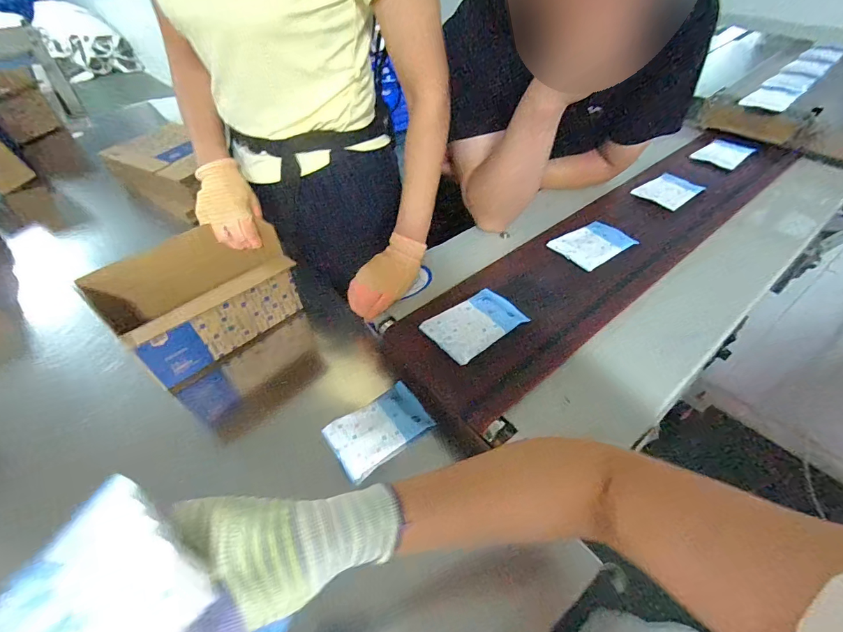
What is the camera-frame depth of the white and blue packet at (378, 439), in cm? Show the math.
Opposite edges: (337, 459), (417, 398)
True span across the view ≈ 13.5 cm
Span in the image = √((417 − 337)² + (459 − 398)²) = 101 px
Focal length ≈ 400 px
Distance from the camera = focal length × true span ÷ span in the image = 400 × 13.5 ÷ 101 = 53.5 cm
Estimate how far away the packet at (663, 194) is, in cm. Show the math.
Opposite edges: (630, 194), (705, 188)
True span across the view ≈ 14.6 cm
Span in the image = √((705 − 630)² + (194 − 188)²) = 75 px
Distance from the camera = focal length × true span ÷ span in the image = 400 × 14.6 ÷ 75 = 77.9 cm
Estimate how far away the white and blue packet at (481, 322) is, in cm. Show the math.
Opposite edges: (439, 347), (508, 300)
True span across the view ≈ 11.7 cm
Span in the image = √((508 − 439)² + (347 − 300)²) = 83 px
Distance from the camera = focal length × true span ÷ span in the image = 400 × 11.7 ÷ 83 = 56.4 cm
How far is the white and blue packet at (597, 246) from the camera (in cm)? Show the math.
Opposite edges: (546, 246), (638, 242)
True span across the view ≈ 15.5 cm
Span in the image = √((638 − 546)² + (246 − 242)²) = 92 px
Distance from the camera = focal length × true span ÷ span in the image = 400 × 15.5 ÷ 92 = 67.4 cm
